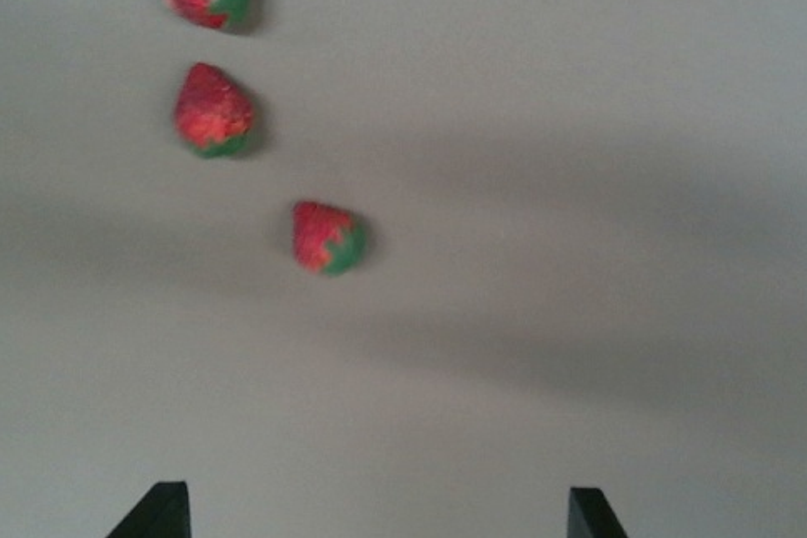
Please report the left/right offset of the strawberry at (214, 110) from the gripper.
For the strawberry at (214, 110): 7.6 cm to the left.

From the hand camera, give the strawberry at (214, 110)'s vertical offset from the gripper centerline.
Estimate: 11.0 cm up.

Could you estimate how far the strawberry at (214, 110) is from the camera?
Looks like 26.4 cm.

